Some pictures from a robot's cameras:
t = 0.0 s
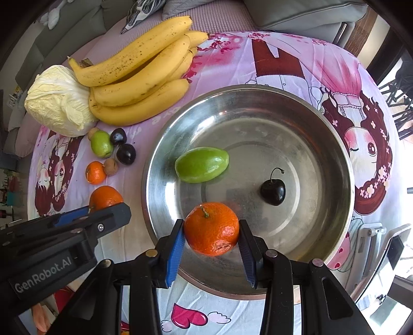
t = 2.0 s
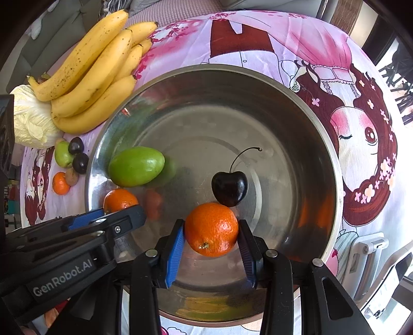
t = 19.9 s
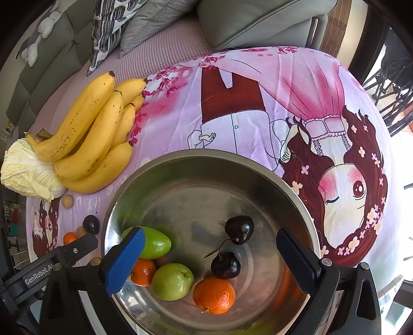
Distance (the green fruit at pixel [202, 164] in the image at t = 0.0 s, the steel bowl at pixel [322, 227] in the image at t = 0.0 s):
15.7cm.
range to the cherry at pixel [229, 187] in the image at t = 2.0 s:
11.5cm.
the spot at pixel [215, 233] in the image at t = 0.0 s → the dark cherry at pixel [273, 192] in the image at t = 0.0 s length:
8.3cm.
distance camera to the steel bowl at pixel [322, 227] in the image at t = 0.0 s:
14.4cm.
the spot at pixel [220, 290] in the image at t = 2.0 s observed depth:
12.7cm.
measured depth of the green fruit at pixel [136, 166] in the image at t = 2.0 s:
12.5cm.
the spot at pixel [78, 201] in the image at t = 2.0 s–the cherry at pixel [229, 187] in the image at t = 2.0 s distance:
22.7cm.
